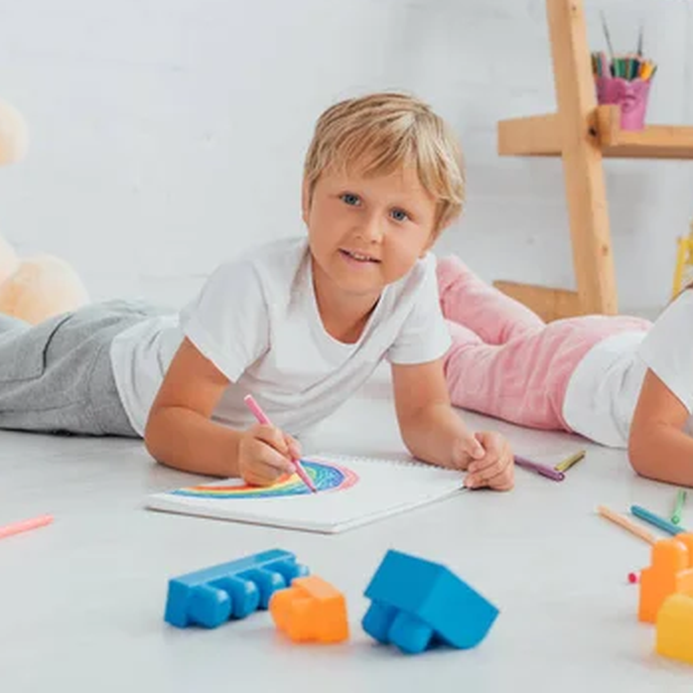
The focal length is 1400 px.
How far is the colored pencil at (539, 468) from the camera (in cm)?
129.5
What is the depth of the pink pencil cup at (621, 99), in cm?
260.5
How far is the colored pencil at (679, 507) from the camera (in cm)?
114.3
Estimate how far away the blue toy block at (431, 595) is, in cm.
74.7
